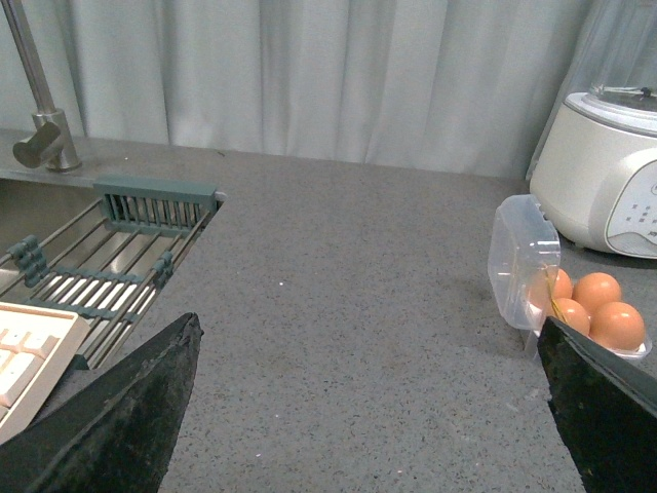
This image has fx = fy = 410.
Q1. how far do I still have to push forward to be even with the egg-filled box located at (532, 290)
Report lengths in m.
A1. 0.190 meters

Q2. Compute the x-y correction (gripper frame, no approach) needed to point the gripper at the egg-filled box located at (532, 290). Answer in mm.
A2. 155 millimeters right, 120 millimeters down

